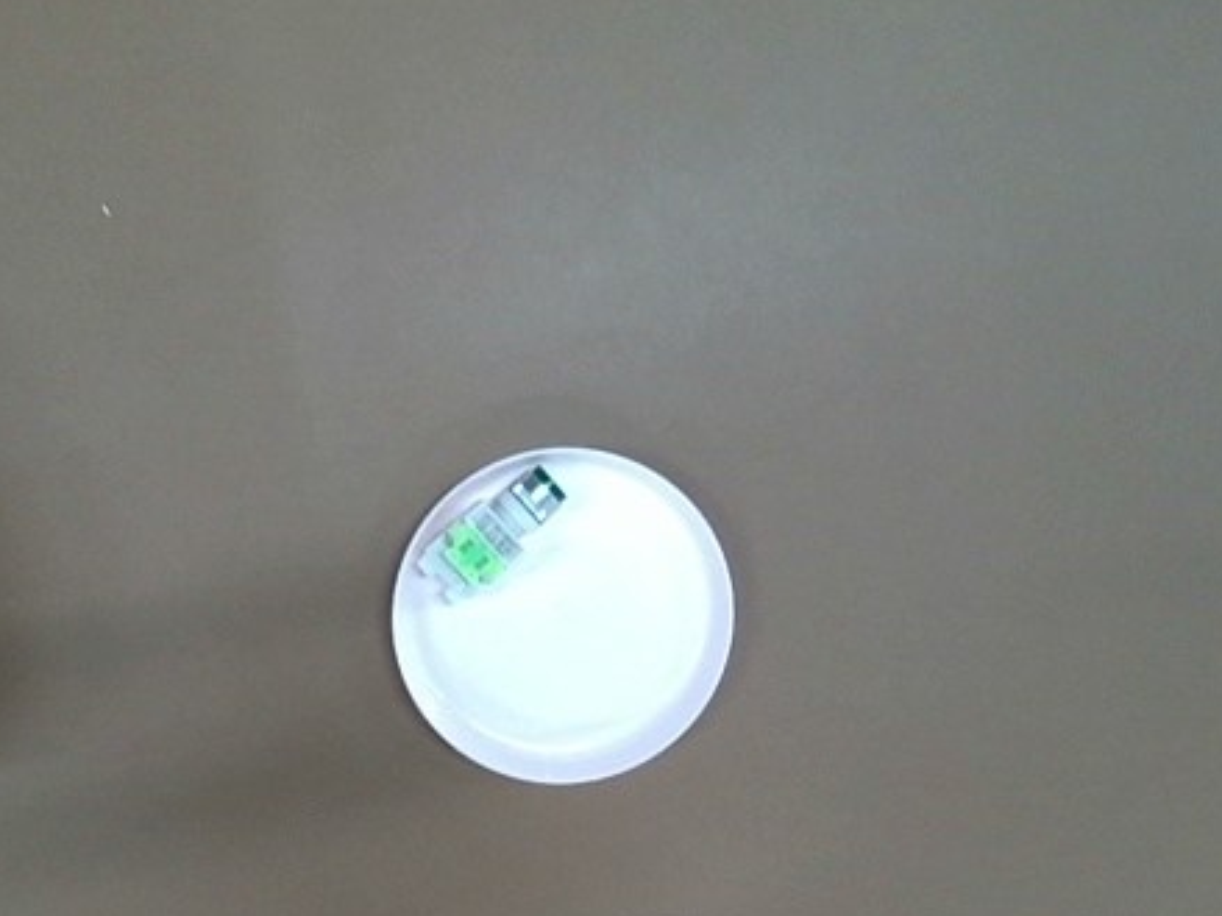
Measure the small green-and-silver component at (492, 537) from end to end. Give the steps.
True span: about 7.7 cm
Edges: (444, 582), (553, 482)
Span in pixels = sqrt((553 - 444)^2 + (582 - 482)^2) = 148 px
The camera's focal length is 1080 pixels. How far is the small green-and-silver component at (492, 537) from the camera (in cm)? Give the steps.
Depth = focal length * true span / span in pixels = 1080 * 7.7 / 148 = 56.2 cm
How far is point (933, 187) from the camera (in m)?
0.56
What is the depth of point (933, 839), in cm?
63.2
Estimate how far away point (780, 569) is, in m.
0.60
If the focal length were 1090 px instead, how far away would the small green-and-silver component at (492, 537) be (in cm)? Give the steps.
Depth = focal length * true span / span in pixels = 1090 * 7.7 / 148 = 56.7 cm
